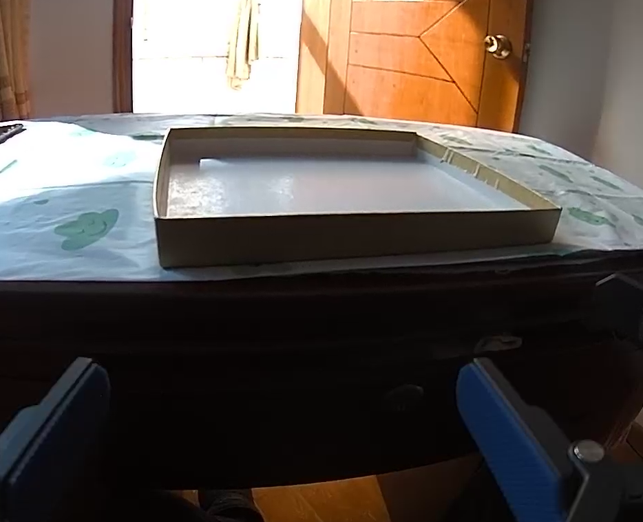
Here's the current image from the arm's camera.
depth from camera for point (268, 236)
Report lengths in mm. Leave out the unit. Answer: 162
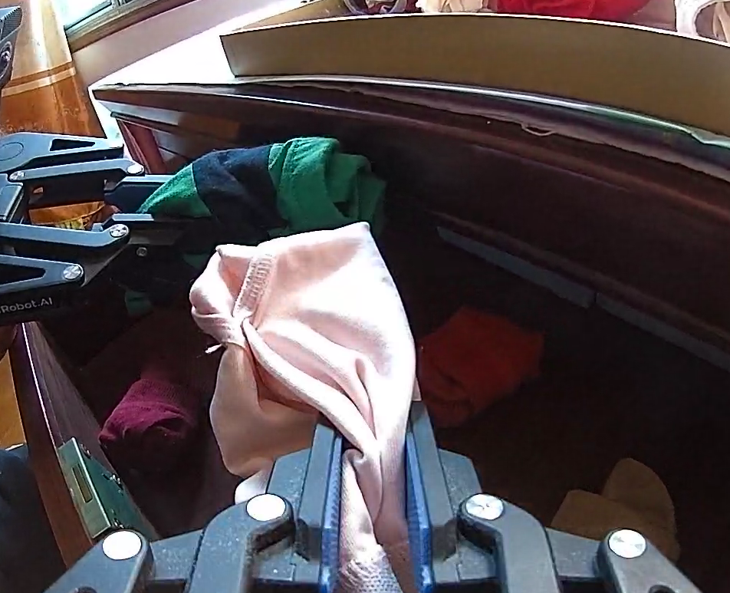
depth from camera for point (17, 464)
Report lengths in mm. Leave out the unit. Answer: 240
